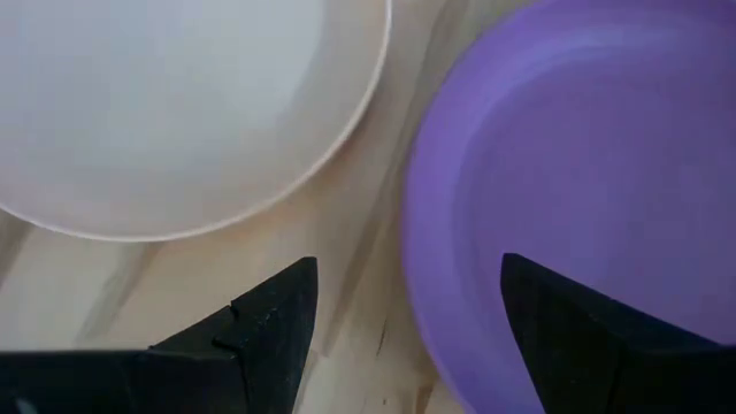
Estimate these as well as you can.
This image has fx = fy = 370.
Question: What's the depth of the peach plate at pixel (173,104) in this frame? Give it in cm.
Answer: about 15.7 cm

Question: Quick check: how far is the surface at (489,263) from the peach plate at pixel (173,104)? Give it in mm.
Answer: about 149 mm

